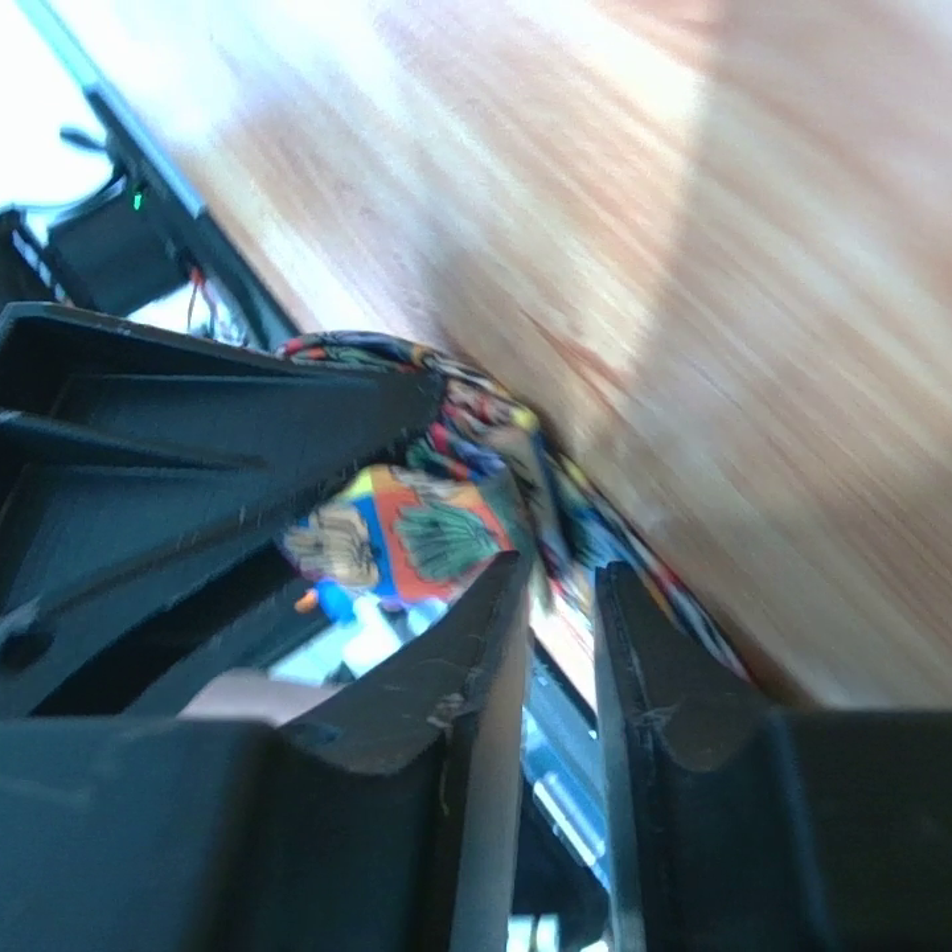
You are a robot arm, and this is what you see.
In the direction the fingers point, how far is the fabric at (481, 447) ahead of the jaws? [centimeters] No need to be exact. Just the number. 2
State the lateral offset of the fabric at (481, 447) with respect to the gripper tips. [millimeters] left 14
